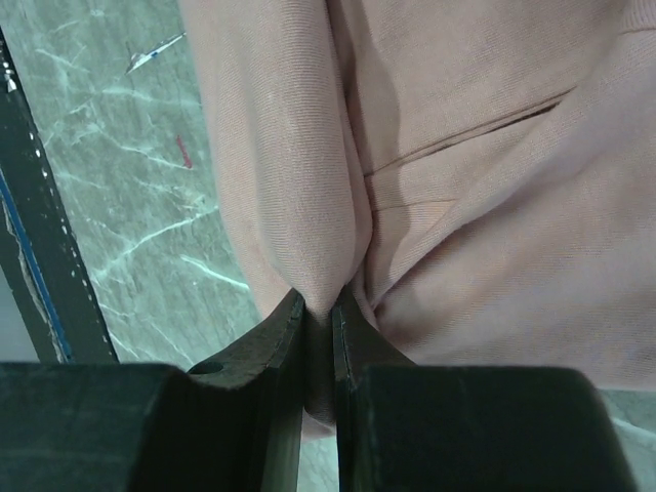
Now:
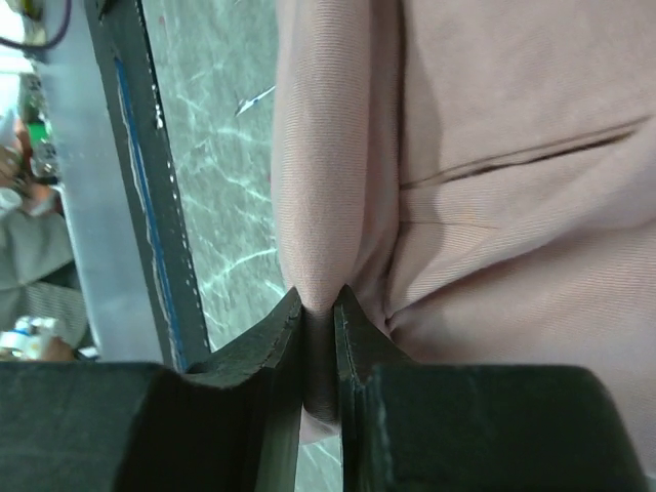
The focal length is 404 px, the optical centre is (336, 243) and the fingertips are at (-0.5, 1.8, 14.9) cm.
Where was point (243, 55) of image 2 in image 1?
[132, 1]
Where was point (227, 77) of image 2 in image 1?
[111, 26]
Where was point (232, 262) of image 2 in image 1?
[134, 242]
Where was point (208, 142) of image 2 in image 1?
[90, 106]
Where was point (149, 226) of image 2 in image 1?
[7, 213]
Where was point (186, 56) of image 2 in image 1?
[46, 1]
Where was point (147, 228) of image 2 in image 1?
[5, 216]
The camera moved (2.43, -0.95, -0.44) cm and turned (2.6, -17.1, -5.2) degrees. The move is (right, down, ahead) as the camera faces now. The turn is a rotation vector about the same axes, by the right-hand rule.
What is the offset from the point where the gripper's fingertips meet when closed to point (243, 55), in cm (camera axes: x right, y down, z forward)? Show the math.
In image 1: (132, 1)
Lens distortion: small
Without the rotation = (132, 1) rotated by (-2.6, 17.1, 5.2) degrees = (289, 34)
Shift in x = 289 - 243 = 46 px
Pixels from centre = 289 - 336 = -47 px
Depth = (focal length · move right - pixels from centre · move ahead) / shift = (404 · 2.43 - (-47) · (-0.44)) / 46 = (981.72 - 20.68) / 46 = 961.04 / 46 = 20.9 cm
Right of the camera = (x - centre x) · depth / focal length = (243 - 336) · 20.9 / 404 = -4.8 cm
Down from the camera = (y - centre y) · depth / focal length = (55 - 243) · 20.9 / 404 = -9.7 cm
From the fingertips = (right, down, depth) - fingertips = (-4.8, -9.7, 20.9) - (-0.5, 1.8, 14.9) = (-4.3, -11.5, 6.0) cm
Would closing now pinch that exact spot? no
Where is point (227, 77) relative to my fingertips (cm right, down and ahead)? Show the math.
In image 1: (111, 26)
Lens distortion: small
Without the rotation = (111, 26) rotated by (-2.6, 17.1, 5.2) degrees = (270, 57)
Shift in x = 270 - 227 = 43 px
Pixels from centre = 270 - 336 = -66 px
Depth = (focal length · move right - pixels from centre · move ahead) / shift = (404 · 2.43 - (-66) · (-0.44)) / 43 = (981.72 - 29.04) / 43 = 952.68 / 43 = 22.2 cm
Right of the camera = (x - centre x) · depth / focal length = (227 - 336) · 22.2 / 404 = -6.0 cm
Down from the camera = (y - centre y) · depth / focal length = (77 - 243) · 22.2 / 404 = -9.1 cm
From the fingertips = (right, down, depth) - fingertips = (-6.0, -9.1, 22.2) - (-0.5, 1.8, 14.9) = (-5.5, -10.9, 7.3) cm
Would closing now pinch that exact spot? no
